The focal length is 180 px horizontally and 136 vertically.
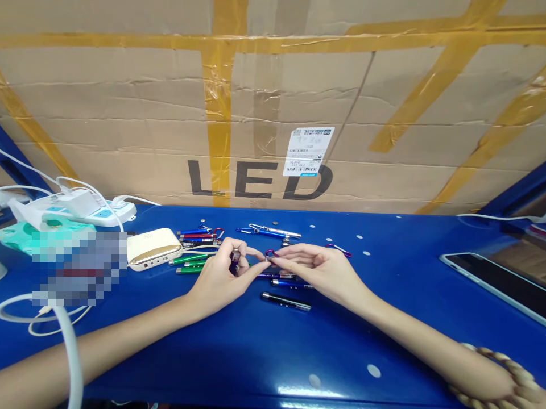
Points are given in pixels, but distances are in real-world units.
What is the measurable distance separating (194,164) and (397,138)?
40.3 centimetres

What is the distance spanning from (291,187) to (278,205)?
0.238 ft

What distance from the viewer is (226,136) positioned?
0.34 metres

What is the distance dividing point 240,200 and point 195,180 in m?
0.13

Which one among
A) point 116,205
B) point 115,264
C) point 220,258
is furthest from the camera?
point 116,205

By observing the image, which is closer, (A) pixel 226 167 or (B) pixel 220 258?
(B) pixel 220 258

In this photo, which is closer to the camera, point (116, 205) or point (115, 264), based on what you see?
point (115, 264)

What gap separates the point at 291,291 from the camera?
0.870ft

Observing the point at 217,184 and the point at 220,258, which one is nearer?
the point at 220,258

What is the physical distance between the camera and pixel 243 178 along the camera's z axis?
0.42 metres

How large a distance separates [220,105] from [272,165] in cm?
17.9

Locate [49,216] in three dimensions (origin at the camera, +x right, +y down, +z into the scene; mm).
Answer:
(-447, 32, 268)

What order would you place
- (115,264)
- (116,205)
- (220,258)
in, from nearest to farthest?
(220,258) < (115,264) < (116,205)

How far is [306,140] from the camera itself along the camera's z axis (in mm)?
374

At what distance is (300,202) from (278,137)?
22.0cm

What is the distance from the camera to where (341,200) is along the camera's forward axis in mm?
503

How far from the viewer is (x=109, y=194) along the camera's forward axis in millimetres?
388

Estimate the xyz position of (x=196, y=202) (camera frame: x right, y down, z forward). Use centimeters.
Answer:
(-20.5, -0.8, 44.9)

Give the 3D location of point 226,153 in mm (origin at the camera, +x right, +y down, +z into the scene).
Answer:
(-100, -144, 372)

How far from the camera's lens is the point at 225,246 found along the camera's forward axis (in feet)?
0.72

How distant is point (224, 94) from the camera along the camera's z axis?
0.953ft

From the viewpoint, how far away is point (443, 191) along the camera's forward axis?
53.1cm

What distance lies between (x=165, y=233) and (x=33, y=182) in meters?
0.41
